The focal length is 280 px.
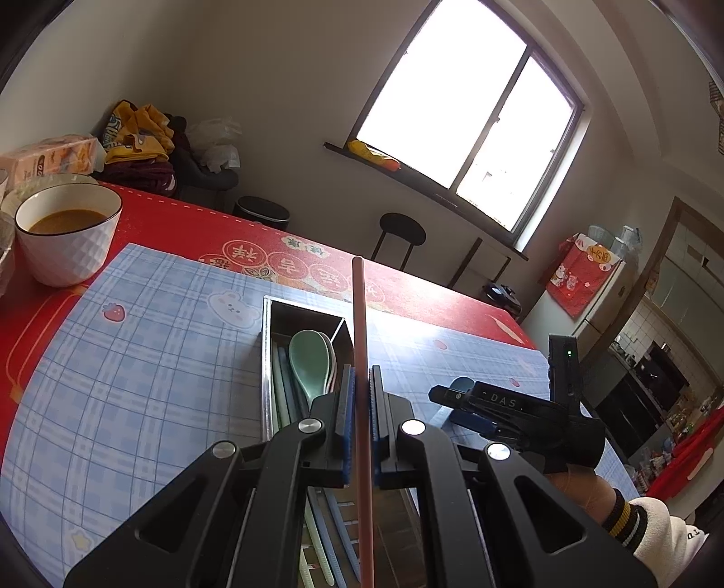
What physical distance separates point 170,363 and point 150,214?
31.4cm

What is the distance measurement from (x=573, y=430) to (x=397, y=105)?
1.464 m

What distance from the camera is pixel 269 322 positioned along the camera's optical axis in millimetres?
239

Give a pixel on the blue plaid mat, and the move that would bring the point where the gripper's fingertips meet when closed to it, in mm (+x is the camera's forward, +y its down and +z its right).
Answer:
(135,362), offset (40, 16, -185)

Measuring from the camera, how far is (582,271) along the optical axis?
4.928 feet

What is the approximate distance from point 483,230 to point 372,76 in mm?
1077

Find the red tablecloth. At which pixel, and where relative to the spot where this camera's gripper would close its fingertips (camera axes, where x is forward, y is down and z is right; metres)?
(180, 225), offset (0.241, -0.156, -0.288)

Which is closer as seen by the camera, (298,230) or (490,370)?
(490,370)

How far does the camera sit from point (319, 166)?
111.4 centimetres

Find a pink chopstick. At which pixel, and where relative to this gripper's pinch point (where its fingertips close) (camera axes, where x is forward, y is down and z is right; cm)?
(360, 326), offset (-1.0, -2.4, 0.1)

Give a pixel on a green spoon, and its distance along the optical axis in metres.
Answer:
(310, 362), 0.247 metres

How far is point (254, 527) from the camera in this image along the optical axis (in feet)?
0.125

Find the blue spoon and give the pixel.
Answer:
(461, 384)

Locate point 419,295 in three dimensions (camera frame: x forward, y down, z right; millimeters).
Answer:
(592, -12, 129)

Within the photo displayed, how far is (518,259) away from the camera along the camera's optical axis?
173.6cm

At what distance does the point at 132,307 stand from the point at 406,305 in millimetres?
439

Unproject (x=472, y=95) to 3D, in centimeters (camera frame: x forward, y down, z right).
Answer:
(115.6, -115.7, 63.4)

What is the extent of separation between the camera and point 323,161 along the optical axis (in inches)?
43.49

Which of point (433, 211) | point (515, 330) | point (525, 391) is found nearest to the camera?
point (525, 391)

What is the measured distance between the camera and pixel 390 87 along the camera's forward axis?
1.075 m

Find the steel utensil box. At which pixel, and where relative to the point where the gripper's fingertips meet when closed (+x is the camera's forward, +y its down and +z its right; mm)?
(268, 362), offset (72, 12, -70)

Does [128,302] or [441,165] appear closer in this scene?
[128,302]

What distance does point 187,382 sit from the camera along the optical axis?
0.187 metres
